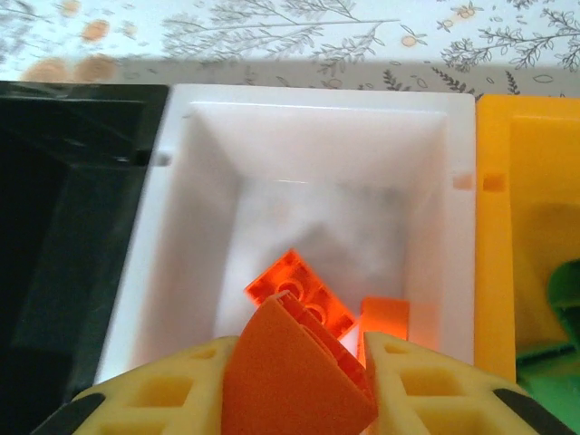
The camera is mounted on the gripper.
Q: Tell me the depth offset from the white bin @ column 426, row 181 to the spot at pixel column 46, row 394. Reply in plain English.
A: My estimate is 44 mm.
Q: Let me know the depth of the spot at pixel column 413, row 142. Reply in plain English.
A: The camera is 148 mm from the spot at pixel column 413, row 142.
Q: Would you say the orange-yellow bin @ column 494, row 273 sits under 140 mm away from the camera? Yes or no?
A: yes
